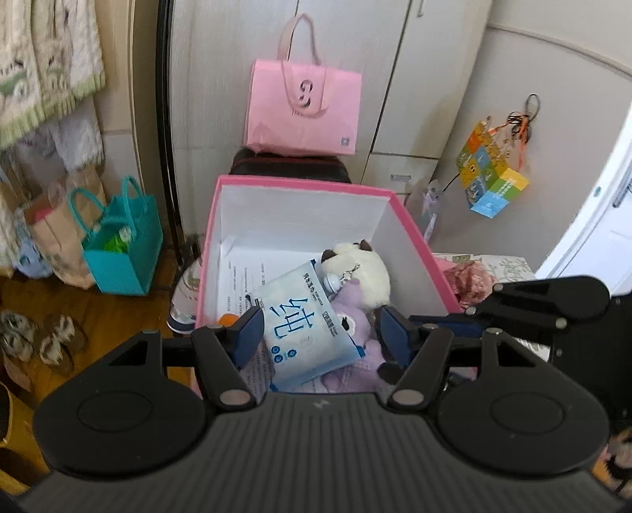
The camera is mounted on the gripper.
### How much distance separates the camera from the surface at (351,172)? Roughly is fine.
43 in

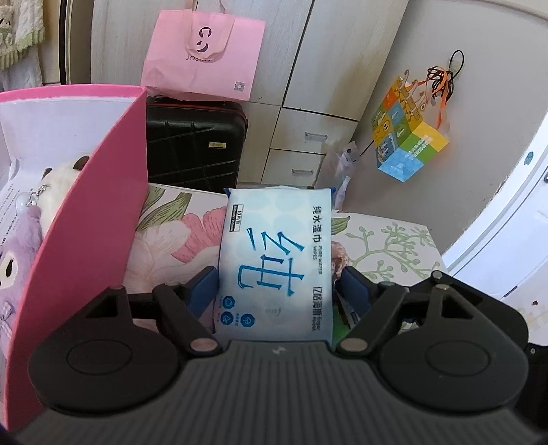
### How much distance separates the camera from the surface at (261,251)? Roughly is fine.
5 in

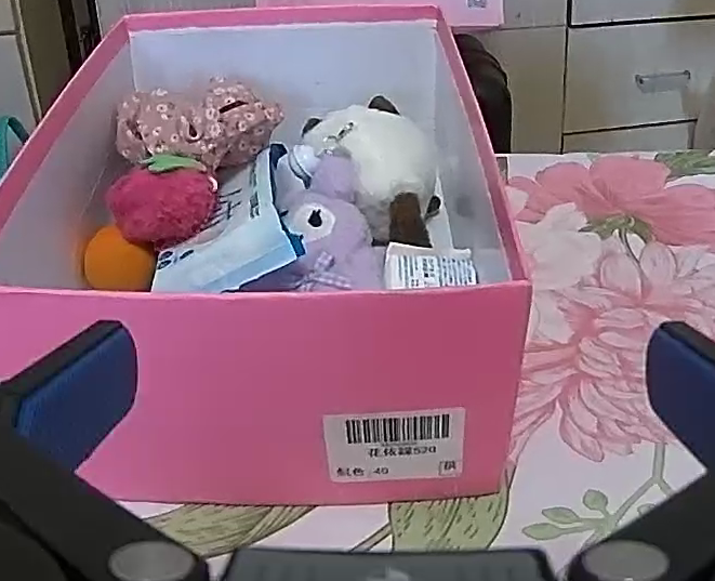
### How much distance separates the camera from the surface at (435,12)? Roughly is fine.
19 in

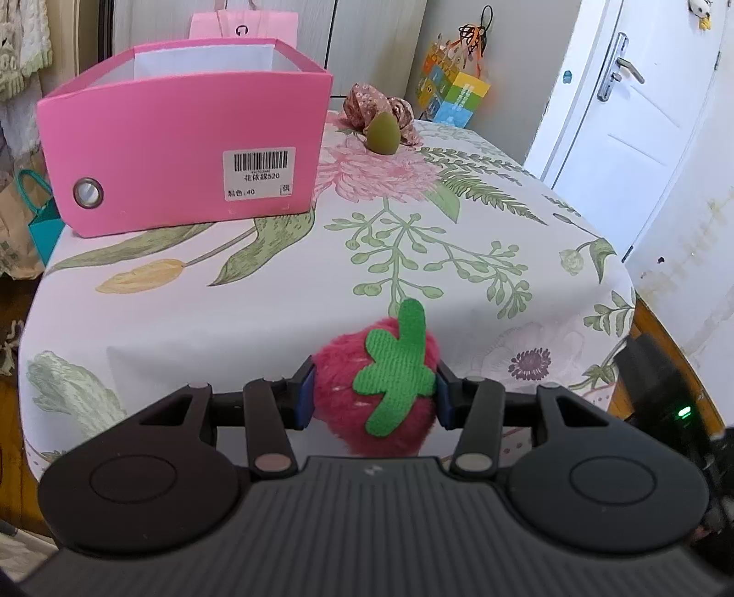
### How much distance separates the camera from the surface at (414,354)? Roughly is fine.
5 in

